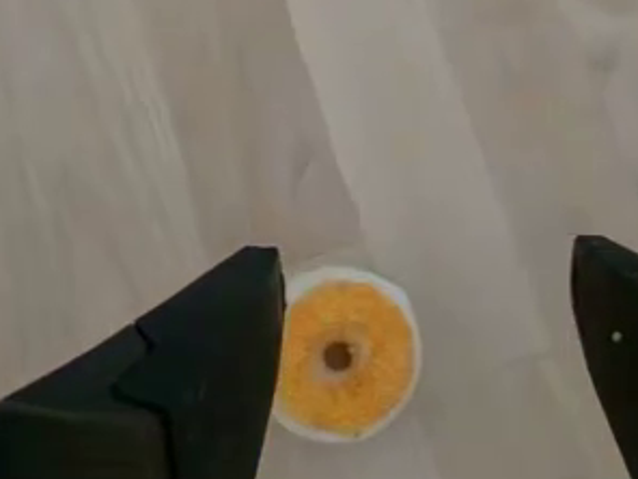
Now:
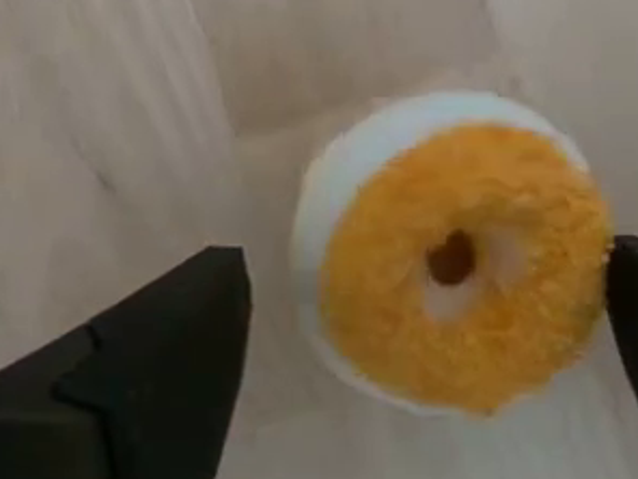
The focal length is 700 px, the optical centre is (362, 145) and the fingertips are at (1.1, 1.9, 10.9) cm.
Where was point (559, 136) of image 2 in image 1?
[385, 286]
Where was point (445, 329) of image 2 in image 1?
[326, 388]
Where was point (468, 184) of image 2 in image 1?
[340, 313]
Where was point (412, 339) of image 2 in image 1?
[307, 393]
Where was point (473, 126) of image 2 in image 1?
[344, 281]
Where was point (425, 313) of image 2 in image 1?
[314, 380]
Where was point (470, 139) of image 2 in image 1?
[335, 287]
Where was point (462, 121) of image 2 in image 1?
[338, 279]
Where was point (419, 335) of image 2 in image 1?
[312, 385]
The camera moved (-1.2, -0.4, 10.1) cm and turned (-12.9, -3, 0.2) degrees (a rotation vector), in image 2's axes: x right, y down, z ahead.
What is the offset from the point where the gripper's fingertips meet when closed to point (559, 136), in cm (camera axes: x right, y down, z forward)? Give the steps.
In image 1: (385, 286)
Lens distortion: small
Without the rotation = (385, 286) rotated by (12.9, 3, -0.2) degrees = (421, 127)
Disparity in x = 421 − 559 = -138 px
Pixels from centre = 421 − 362 = 59 px
Depth = (focal length × move right − pixels from centre × move ahead) ÷ disparity = (700 × (-1.2) − 59 × 10.1) ÷ (-138) = (-840 − 595.9) ÷ (-138) = -1435.9 ÷ (-138) = 10.4 cm
Right of the camera = (x − centre x) × depth ÷ focal length = (559 − 362) × 10.4 ÷ 700 = 2.9 cm
Down from the camera = (y − centre y) × depth ÷ focal length = (136 − 145) × 10.4 ÷ 700 = -0.1 cm
Offset = (right, down, depth) − fingertips = (2.9, -0.1, 10.4) − (1.1, 1.9, 10.9) = (1.8, -2.0, -0.5) cm
Would closing now pinch that exact spot? no
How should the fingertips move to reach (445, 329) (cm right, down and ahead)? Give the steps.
In image 1: (326, 388)
Lens distortion: small
Without the rotation = (326, 388) rotated by (12.9, 3, -0.2) degrees = (364, 221)
Disparity in y = 221 − 329 = -108 px
Pixels from centre = 221 − 145 = 76 px
Depth = (focal length × move down − pixels from centre × move ahead) ÷ disparity = (700 × (-0.4) − 76 × 10.1) ÷ (-108) = (-280 − 767.6) ÷ (-108) = -1047.6 ÷ (-108) = 9.7 cm
Right of the camera = (x − centre x) × depth ÷ focal length = (445 − 362) × 9.7 ÷ 700 = 1.2 cm
Down from the camera = (y − centre y) × depth ÷ focal length = (329 − 145) × 9.7 ÷ 700 = 2.5 cm
Offset = (right, down, depth) − fingertips = (1.2, 2.5, 9.7) − (1.1, 1.9, 10.9) = (0.1, 0.6, -1.2) cm
Would closing now pinch that exact spot? yes
